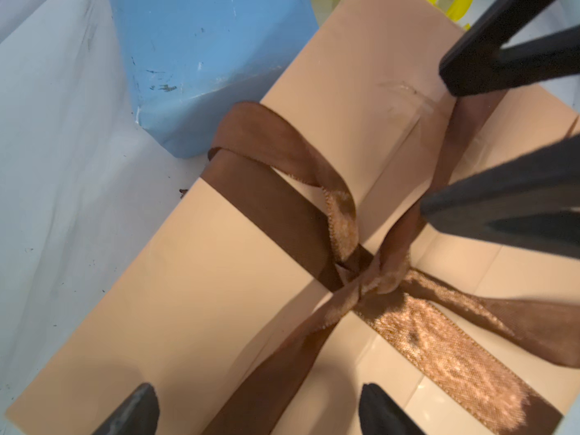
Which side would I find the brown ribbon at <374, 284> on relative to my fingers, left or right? right
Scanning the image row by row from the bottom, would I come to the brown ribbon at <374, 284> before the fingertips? no
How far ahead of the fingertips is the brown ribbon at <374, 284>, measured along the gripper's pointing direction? 1.9 centimetres
